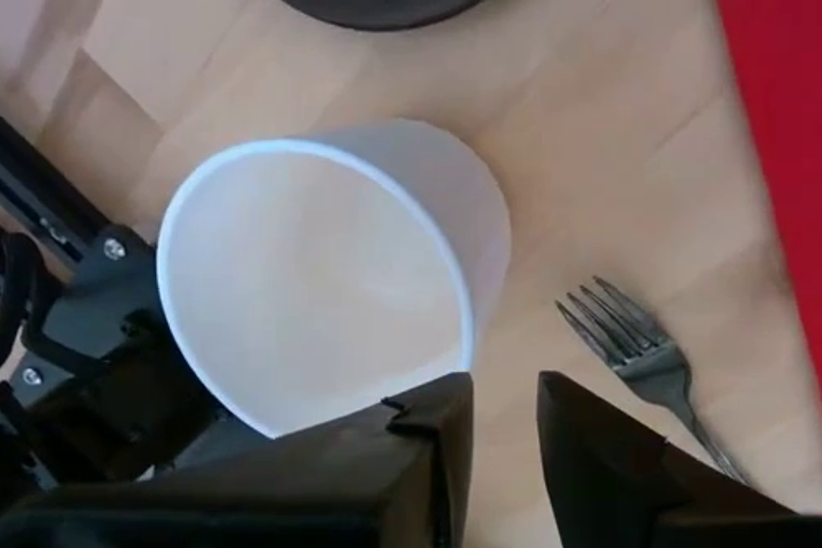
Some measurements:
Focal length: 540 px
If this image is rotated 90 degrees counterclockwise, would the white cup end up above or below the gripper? Below.
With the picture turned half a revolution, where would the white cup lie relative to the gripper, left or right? Right.
